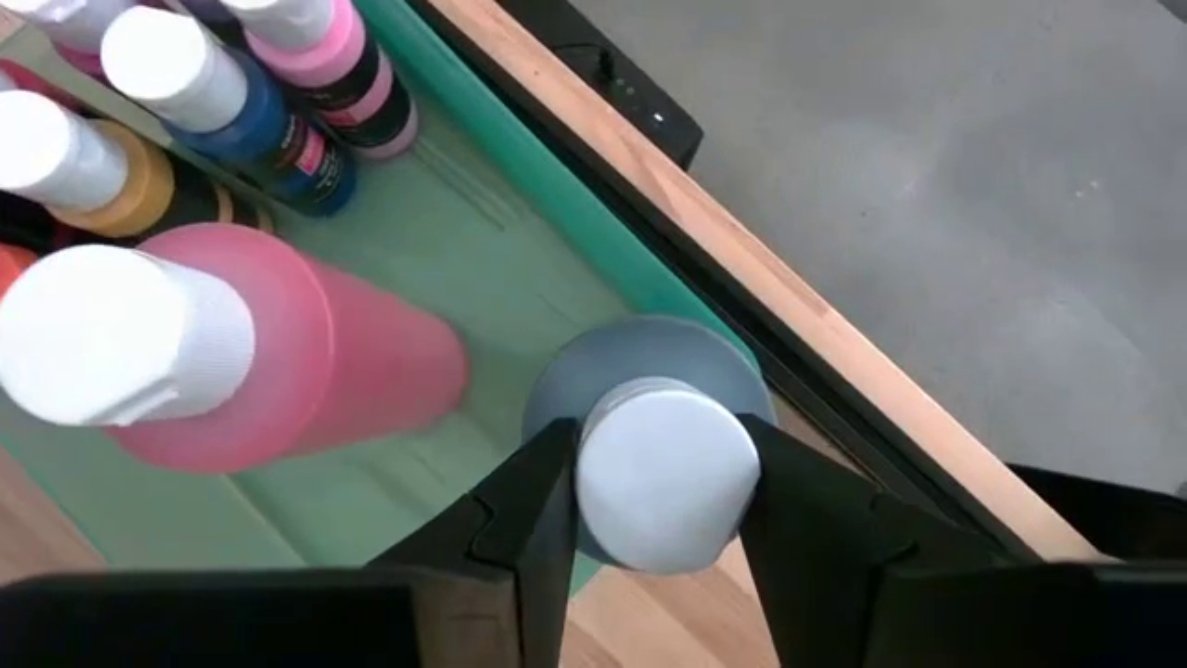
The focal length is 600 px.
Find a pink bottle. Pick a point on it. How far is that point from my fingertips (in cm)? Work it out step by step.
Where the fingertips would meet: at (664, 436), depth ≈ 10.9 cm
Pink bottle: at (204, 344), depth ≈ 9.1 cm
Ahead = object depth − fingertip depth = 9.1 − 10.9 = -1.8 cm
Right of the fingertips ≈ -7.2 cm
Down from the fingertips ≈ -1.7 cm
Straight-line distance = √(ahead² + right² + down²) = √((-1.8)² + (-7.2)² + (-1.7)²) = 7.6 cm
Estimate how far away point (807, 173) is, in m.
1.124
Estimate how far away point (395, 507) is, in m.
0.243
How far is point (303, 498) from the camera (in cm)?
24.2
